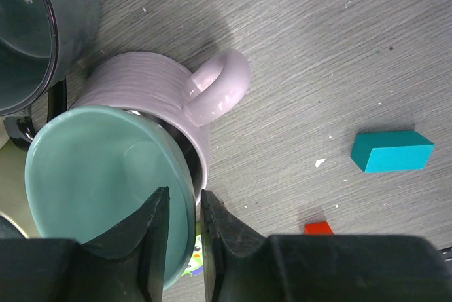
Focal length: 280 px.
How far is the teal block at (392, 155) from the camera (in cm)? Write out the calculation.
Real size ~ 3.3 cm
Edge pixels: (391, 131), (393, 171)
Size in the image = sqrt((393 - 391)**2 + (171 - 131)**2) = 40 px
Distance = focal length * real size / size in the image = 280 * 3.3 / 40 = 23.1 cm
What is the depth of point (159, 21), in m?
0.195
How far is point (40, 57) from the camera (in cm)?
19.9
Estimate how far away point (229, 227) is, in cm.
9.0
